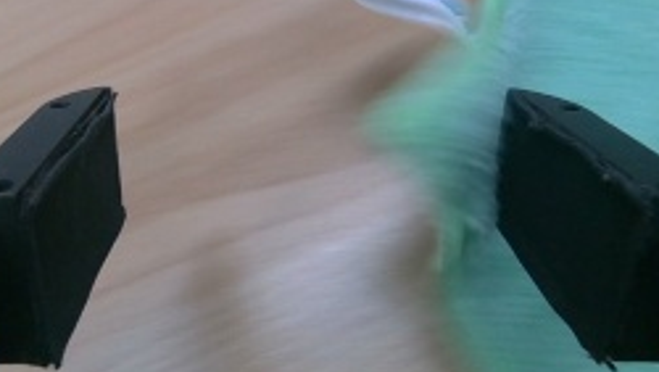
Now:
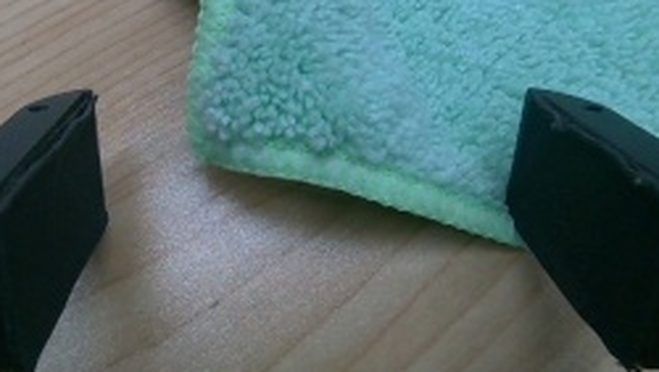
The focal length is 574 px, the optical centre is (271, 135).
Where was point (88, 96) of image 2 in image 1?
on the gripper
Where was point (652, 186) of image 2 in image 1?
on the gripper
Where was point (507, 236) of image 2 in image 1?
moved
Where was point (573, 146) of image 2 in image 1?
on the gripper
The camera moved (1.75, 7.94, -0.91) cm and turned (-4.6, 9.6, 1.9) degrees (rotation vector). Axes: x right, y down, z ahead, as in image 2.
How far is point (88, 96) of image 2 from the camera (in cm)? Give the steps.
In image 1: it moves with the camera, so can't triangulate
Estimated depth ~ 9.3 cm
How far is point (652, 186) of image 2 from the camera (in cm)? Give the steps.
In image 1: it moves with the camera, so can't triangulate
Estimated depth ~ 6.7 cm
